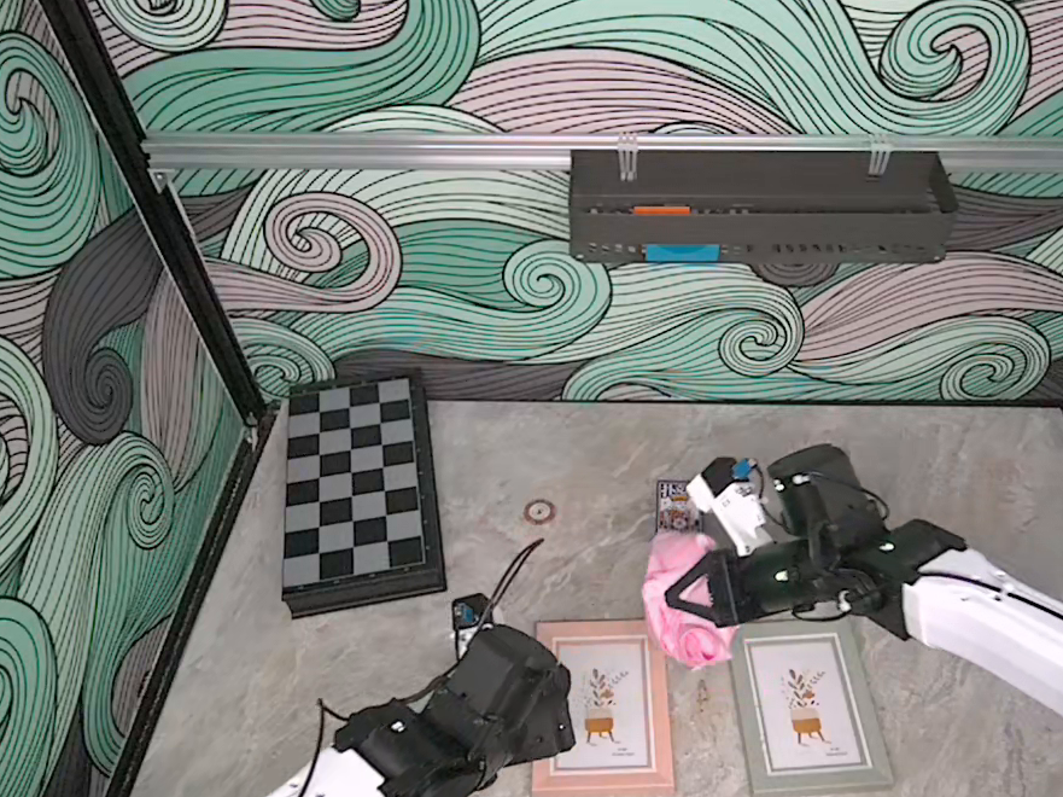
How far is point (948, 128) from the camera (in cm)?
96.9
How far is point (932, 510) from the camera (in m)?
1.121
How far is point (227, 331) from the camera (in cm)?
116.2
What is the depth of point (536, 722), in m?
0.742
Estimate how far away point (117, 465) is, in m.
0.961
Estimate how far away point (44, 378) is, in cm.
84.0
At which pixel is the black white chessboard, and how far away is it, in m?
(361, 513), 1.070 m
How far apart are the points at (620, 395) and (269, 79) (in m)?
0.583
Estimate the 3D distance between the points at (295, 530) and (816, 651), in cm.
62.9
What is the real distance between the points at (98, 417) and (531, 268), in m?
0.516
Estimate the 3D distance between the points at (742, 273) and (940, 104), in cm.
30.3
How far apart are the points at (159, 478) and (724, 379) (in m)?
0.738
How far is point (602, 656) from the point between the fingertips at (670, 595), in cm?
17.7
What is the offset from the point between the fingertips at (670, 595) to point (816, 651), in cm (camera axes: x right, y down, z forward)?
16.7, 7.8, 12.5
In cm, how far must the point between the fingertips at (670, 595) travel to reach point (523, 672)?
23.6
